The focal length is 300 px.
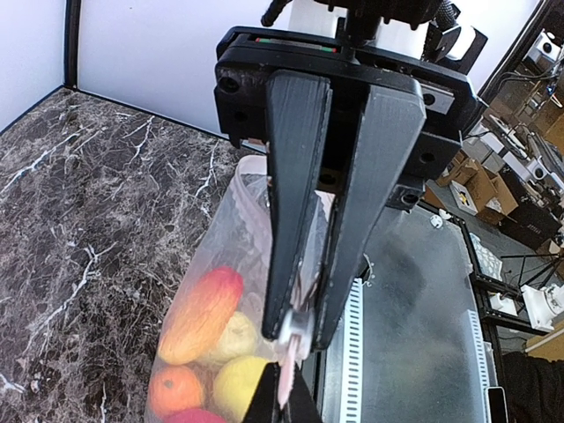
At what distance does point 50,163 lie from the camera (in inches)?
18.53

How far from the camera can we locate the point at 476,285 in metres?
0.68

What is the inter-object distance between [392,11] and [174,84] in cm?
71.8

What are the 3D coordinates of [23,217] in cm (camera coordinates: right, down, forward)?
(-42.0, 0.7, 38.5)

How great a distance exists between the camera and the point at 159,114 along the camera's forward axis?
73.3 cm

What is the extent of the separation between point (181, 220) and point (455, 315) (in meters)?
0.63

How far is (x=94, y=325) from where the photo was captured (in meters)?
0.34

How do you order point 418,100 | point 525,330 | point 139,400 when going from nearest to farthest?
point 418,100
point 139,400
point 525,330

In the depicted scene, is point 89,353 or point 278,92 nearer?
point 278,92

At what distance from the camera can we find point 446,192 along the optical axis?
277.3cm

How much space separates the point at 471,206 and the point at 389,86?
3360 millimetres

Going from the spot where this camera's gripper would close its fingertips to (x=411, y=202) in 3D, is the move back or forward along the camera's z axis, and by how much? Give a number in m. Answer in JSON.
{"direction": "forward", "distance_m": 0.040}

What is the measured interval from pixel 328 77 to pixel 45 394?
1.441 ft

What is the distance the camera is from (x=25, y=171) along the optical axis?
436mm

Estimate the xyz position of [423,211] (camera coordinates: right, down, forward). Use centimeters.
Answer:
(43.7, -0.5, 81.7)

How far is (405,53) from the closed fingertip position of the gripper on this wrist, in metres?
0.12

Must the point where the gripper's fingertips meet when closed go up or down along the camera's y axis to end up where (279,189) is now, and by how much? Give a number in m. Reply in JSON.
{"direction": "up", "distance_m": 0.061}

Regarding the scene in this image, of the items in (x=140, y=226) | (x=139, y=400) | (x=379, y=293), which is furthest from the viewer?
(x=379, y=293)

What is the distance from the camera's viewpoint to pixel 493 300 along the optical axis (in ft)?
2.20

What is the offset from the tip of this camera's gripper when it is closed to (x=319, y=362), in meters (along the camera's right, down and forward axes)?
(0.067, 0.177, 0.334)

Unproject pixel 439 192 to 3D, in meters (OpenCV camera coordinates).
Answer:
(1.641, -0.202, 2.707)

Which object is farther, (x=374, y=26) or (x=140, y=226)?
(x=140, y=226)

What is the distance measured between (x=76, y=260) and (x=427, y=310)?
0.67 metres

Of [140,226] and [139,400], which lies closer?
[139,400]

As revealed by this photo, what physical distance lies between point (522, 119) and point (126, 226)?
14.623 ft

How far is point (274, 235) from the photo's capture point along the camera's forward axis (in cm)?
8.4

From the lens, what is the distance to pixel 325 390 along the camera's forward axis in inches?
15.57
